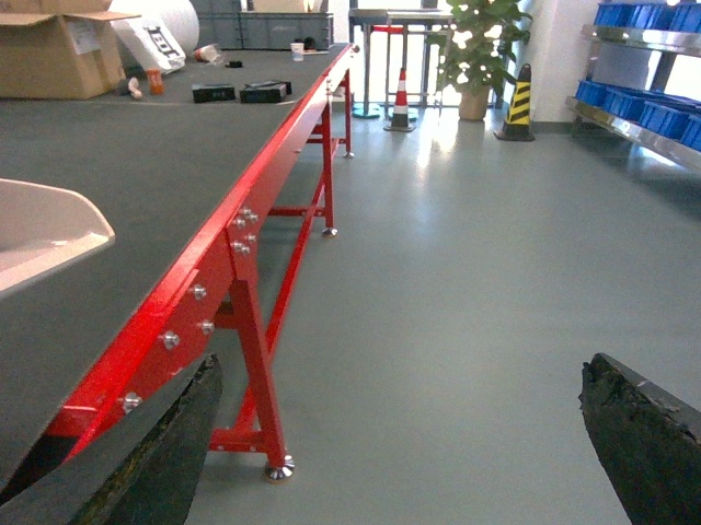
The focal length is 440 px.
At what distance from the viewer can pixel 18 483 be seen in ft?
0.997

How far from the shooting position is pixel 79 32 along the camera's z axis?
1412mm

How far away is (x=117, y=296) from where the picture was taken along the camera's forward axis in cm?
49.5

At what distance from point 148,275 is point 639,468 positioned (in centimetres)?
55.1

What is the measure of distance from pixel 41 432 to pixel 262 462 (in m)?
0.982

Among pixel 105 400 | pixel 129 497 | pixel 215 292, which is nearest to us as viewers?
pixel 129 497

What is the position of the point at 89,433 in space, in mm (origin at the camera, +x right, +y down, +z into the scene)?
(-205, 124, 329)

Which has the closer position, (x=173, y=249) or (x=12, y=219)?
(x=12, y=219)

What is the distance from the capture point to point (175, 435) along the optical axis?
0.078m

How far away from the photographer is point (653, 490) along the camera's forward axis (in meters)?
0.077

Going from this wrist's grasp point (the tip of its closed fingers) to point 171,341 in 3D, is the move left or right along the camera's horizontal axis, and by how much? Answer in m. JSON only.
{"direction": "left", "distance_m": 0.199}

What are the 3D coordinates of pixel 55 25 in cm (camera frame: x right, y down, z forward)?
(-93.0, -75.0, 133.1)

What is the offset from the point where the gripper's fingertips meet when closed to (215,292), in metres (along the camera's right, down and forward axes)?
(-0.197, 0.006, 0.471)

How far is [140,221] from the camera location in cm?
67.0

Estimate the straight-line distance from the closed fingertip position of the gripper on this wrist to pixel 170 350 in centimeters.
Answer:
40.2

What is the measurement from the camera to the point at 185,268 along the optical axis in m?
0.538

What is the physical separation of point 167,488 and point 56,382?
1.278 ft

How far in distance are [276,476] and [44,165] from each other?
36.54 inches

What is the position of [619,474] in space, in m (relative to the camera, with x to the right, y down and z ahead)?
(0.051, 0.040, 0.085)

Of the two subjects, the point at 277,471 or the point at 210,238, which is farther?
the point at 277,471

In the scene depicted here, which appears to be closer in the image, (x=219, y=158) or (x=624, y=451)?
(x=624, y=451)

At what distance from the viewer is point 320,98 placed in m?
1.686

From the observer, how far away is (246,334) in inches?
36.22

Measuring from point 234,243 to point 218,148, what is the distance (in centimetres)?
42.4

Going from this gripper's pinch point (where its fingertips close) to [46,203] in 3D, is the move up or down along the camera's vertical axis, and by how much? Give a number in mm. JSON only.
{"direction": "up", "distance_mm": 64}

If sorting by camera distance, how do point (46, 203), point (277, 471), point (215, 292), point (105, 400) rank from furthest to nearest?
point (277, 471), point (215, 292), point (105, 400), point (46, 203)

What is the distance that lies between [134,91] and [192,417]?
5.418 feet
